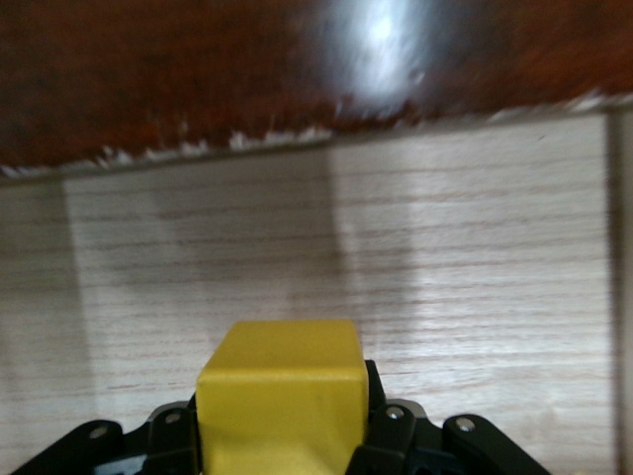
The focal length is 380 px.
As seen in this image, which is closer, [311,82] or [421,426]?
[311,82]

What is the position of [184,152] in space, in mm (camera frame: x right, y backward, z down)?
(-28, -79, -18)

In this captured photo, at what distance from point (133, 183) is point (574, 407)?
0.711 ft

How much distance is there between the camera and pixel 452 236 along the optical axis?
6.37 inches

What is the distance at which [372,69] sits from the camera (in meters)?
0.075

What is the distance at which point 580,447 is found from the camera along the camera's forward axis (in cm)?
16.7

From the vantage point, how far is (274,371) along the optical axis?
0.115 m

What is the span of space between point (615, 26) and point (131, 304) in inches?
7.36

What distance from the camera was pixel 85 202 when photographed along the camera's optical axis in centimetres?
17.0

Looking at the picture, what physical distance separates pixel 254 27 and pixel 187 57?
1.5cm

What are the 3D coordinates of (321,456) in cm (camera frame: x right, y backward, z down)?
(0.1, -11.3, 6.5)

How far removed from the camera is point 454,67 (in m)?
0.074

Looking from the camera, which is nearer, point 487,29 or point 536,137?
point 487,29

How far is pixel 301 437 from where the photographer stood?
113mm

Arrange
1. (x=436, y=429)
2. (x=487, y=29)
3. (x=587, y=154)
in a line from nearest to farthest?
(x=487, y=29), (x=436, y=429), (x=587, y=154)

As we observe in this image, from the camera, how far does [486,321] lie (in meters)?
0.164

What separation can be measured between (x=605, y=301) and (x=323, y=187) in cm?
12.9

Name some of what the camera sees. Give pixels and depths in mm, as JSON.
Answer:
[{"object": "yellow block", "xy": [282, 396], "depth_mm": 112}]
